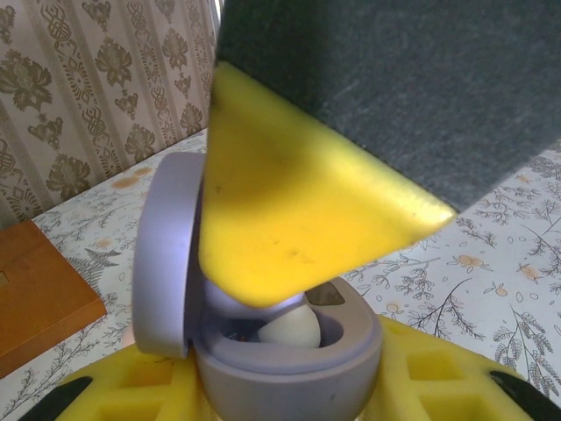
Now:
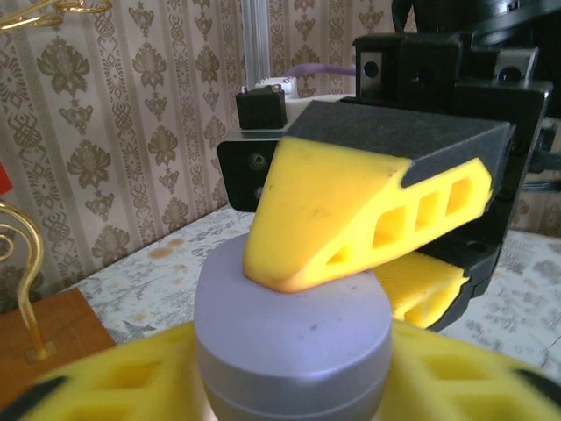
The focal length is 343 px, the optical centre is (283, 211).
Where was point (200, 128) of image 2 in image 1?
[156, 43]
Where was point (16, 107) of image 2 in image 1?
out of view
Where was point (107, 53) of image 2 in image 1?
out of view
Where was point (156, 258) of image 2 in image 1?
[121, 187]
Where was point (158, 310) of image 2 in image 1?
[123, 235]
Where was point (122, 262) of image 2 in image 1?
[83, 195]
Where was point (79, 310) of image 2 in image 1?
[33, 241]
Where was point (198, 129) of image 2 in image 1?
[154, 44]
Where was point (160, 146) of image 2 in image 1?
[111, 62]
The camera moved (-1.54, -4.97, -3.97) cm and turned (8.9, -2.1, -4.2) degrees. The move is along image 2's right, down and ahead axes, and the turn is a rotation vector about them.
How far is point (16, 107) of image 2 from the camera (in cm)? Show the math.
Match in image 1: out of view, so can't triangulate
Depth by eye ~ 41.8 cm
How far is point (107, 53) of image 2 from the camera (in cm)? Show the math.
Match in image 1: out of view, so can't triangulate
Depth by eye ~ 50.4 cm
